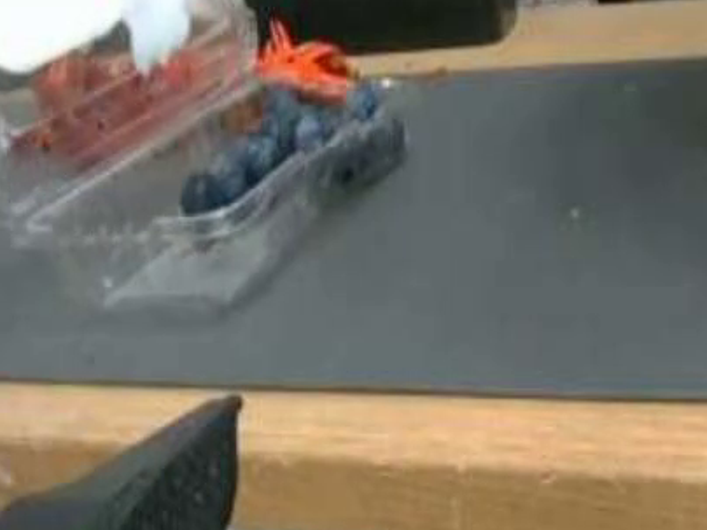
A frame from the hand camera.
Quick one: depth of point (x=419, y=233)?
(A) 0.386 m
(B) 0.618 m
(A)
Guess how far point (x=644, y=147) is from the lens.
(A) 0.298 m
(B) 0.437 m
(B)
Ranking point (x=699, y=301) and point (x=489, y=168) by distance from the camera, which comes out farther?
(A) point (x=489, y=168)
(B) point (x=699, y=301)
(A)
